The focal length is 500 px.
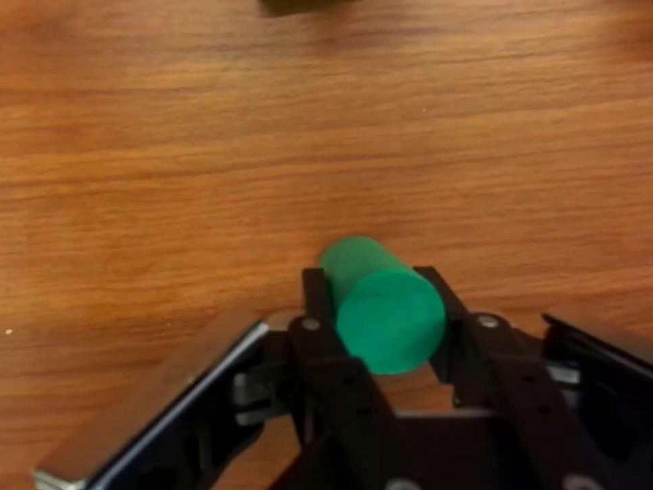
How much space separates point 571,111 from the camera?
197 mm

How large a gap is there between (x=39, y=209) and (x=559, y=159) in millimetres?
209

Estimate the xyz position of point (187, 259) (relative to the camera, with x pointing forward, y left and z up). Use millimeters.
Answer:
(204, 58, -6)

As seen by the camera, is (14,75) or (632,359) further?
(14,75)

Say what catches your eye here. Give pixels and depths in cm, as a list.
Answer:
- table (128, 203): 20.0 cm
- cylindrical block (390, 324): 14.1 cm

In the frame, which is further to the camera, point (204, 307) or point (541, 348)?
point (204, 307)

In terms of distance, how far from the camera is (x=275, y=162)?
198mm

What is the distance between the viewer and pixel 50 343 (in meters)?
0.209

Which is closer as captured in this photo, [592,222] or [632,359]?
[632,359]

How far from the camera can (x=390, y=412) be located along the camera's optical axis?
0.089 metres

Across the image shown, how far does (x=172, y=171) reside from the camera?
0.198m

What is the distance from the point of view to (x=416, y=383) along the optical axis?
8.50 inches

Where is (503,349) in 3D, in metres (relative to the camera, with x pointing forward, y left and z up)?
(0.116, -0.040, -0.024)

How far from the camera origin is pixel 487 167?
200 mm

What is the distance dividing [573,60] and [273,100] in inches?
4.47

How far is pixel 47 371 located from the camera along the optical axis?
0.693 ft

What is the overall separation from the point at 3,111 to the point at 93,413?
0.133 m
